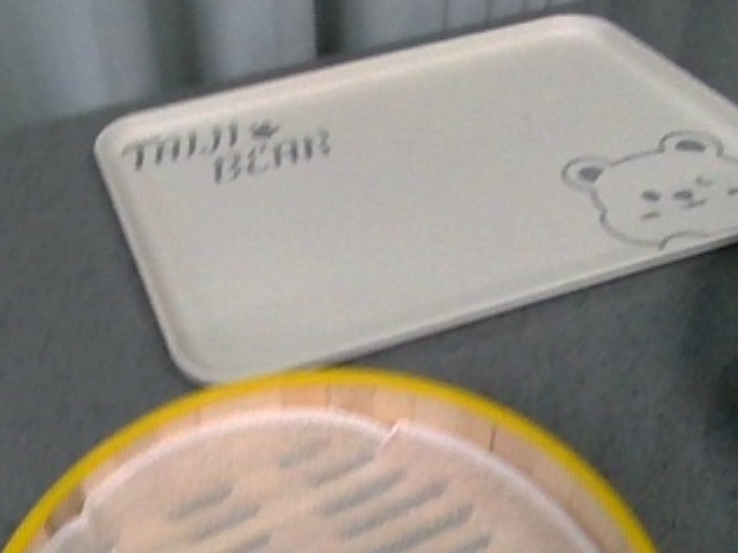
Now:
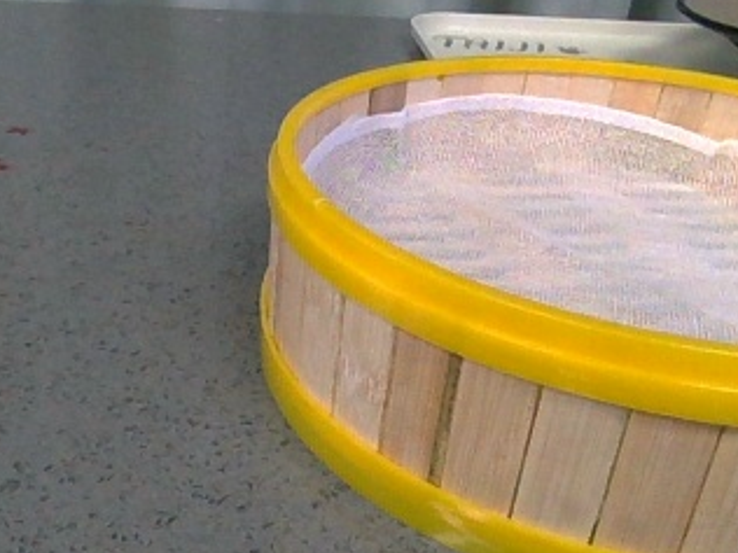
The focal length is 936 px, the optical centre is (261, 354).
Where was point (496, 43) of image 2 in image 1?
[188, 143]
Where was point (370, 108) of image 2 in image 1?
[51, 531]
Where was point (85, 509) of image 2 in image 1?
out of view
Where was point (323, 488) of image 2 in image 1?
out of view
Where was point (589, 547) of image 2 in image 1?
out of view
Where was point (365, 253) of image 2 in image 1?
out of view
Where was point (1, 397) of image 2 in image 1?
out of view
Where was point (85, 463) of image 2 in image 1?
out of view
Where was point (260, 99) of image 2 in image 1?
out of view
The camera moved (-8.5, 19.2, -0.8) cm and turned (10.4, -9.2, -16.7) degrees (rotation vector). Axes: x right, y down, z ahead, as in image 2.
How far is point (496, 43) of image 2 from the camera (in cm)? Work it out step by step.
In image 1: (188, 143)
Lens distortion: small
Corrected for the turn = (188, 143) rotated by (-10.4, 9.2, 16.7) degrees = (375, 324)
Disparity in y = 324 - 43 = 281 px
Pixels from centre = 324 - 354 = -30 px
Depth = (focal length × move down - pixels from centre × move ahead) / disparity = (936 × 19.2 - (-30) × (-0.8)) / 281 = (17971.2 - 24) / 281 = 17947.2 / 281 = 63.9 cm
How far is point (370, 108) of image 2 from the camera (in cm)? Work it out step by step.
In image 1: (51, 531)
Lens distortion: small
Corrected for the turn = (51, 531) rotated by (-10.4, 9.2, 16.7) degrees = (130, 657)
Disparity in y = 657 - 108 = 549 px
Pixels from centre = 657 - 354 = 303 px
Depth = (focal length × move down - pixels from centre × move ahead) / disparity = (936 × 19.2 - 303 × (-0.8)) / 549 = (17971.2 - (-242.4)) / 549 = 18213.6 / 549 = 33.2 cm
